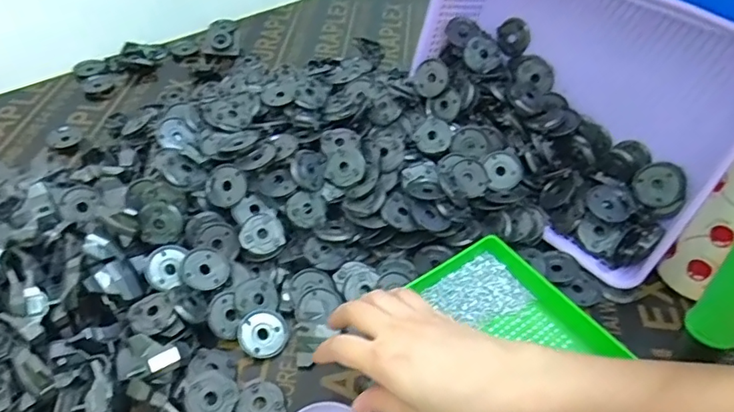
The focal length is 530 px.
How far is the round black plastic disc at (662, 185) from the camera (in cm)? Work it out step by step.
Endpoints: (631, 184), (686, 184)
Real size ≈ 5.7 cm
Size in pixels = 686 - 631 = 55 px
Depth = focal length * real size / size in pixels = 530 * 5.7 / 55 = 54.9 cm
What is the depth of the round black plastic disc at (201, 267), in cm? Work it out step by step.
Endpoints: (179, 269), (230, 269)
Real size ≈ 5.0 cm
Size in pixels = 230 - 179 = 51 px
Depth = focal length * real size / size in pixels = 530 * 5.0 / 51 = 52.0 cm
